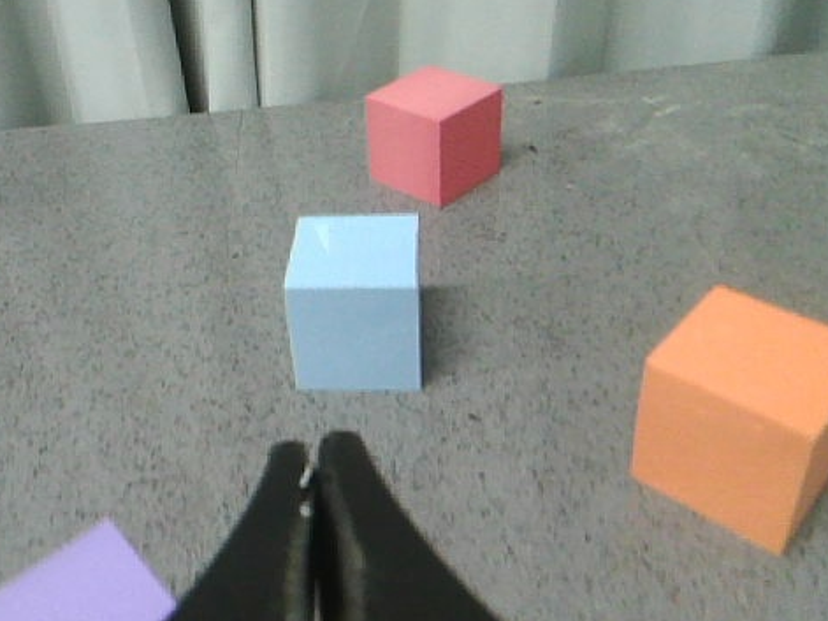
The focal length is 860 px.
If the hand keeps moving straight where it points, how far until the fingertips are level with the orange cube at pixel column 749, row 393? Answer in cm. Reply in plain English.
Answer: For the fingertips to be even with the orange cube at pixel column 749, row 393, the arm must advance 17.3 centimeters.
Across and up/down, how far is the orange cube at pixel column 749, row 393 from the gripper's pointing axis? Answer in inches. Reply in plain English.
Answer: The alignment correction needed for the orange cube at pixel column 749, row 393 in the tool frame is 5.9 inches right and 3.0 inches down.
